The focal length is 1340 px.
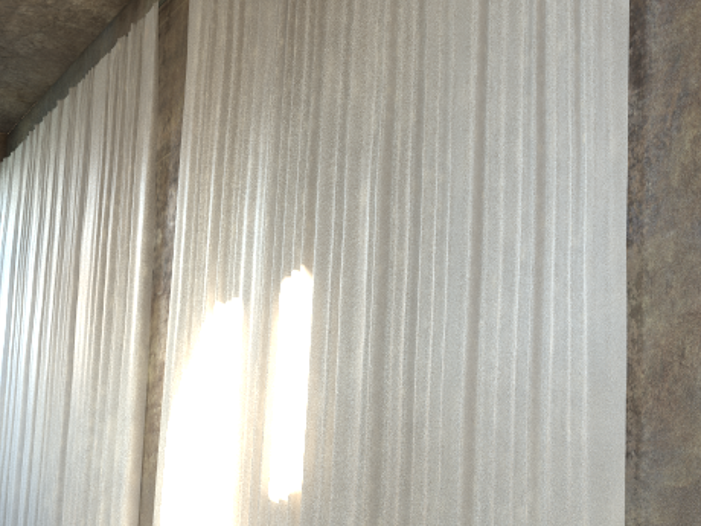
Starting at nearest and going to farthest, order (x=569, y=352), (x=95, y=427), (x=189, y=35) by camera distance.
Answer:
(x=569, y=352) < (x=189, y=35) < (x=95, y=427)

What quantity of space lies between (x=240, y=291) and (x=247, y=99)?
6.54 ft

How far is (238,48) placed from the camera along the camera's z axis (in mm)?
14159

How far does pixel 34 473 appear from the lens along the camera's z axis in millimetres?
18707

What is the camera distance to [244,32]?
1413 centimetres

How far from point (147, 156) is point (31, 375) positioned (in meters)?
4.92

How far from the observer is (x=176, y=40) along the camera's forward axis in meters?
16.5

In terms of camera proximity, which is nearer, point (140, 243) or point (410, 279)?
point (410, 279)

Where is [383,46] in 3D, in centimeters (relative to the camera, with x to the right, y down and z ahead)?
(27, -177, 1131)

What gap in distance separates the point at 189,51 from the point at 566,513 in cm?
895

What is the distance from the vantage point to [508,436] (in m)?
8.79

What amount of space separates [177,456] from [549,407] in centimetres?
636

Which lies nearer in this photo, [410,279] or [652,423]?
[652,423]

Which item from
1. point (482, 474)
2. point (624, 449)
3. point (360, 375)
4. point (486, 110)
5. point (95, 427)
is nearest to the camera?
point (624, 449)

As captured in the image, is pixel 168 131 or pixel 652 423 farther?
pixel 168 131

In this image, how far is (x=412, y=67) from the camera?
425 inches

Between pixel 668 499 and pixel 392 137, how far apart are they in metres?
4.36

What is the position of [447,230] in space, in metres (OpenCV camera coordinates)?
(0.71, -0.23, 9.86)

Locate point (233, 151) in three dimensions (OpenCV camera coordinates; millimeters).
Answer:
(-1190, -1122, 13904)

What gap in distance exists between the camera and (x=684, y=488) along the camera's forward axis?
7.47 m

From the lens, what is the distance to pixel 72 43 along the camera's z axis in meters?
19.9

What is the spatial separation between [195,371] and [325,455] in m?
3.26

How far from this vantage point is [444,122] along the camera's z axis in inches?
402
